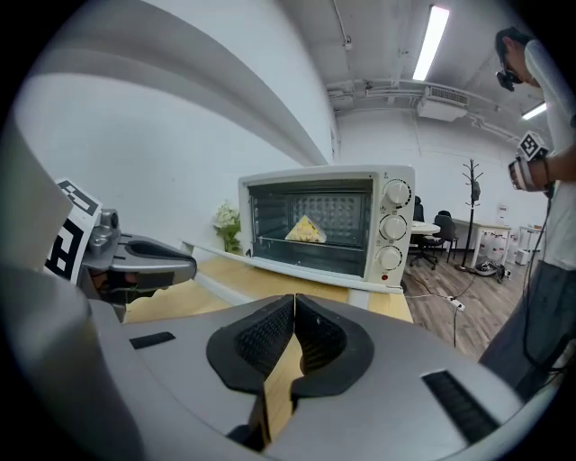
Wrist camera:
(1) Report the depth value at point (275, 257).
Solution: 0.391 m
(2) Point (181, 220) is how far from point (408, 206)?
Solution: 0.595 m
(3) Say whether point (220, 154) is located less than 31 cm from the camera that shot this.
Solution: No
